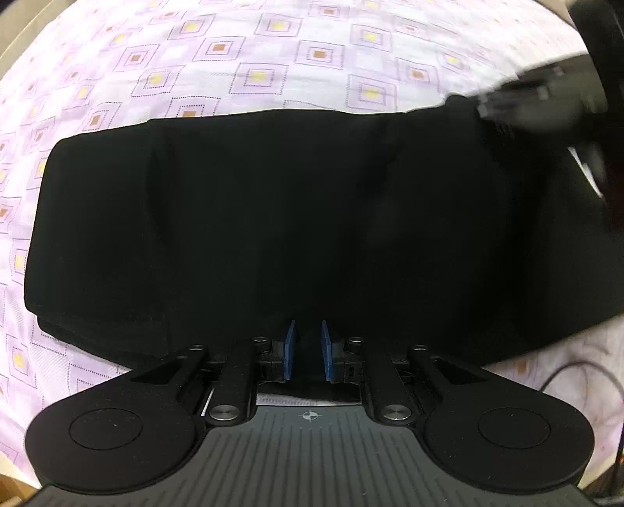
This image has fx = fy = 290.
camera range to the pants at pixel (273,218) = 0.14 meters
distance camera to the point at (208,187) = 0.14 meters
